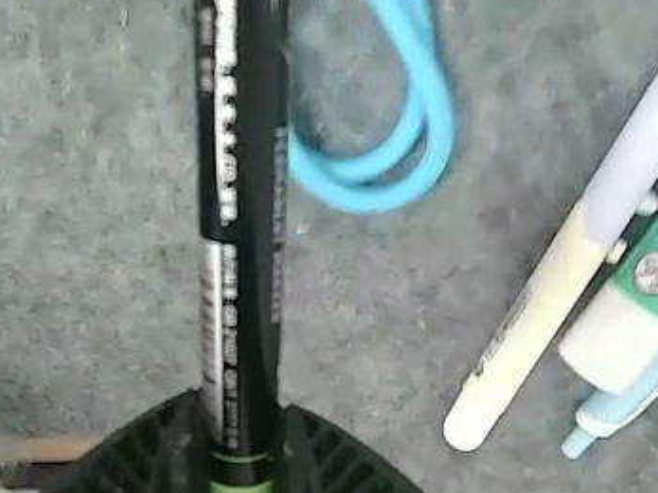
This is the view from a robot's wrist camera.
- depth at the pale pen @ (636, 169): 19.5 centimetres.
- depth at the point at (274, 486): 12.9 centimetres.
- depth at the point at (184, 418): 12.3 centimetres.
- depth at the point at (302, 74): 19.3 centimetres.
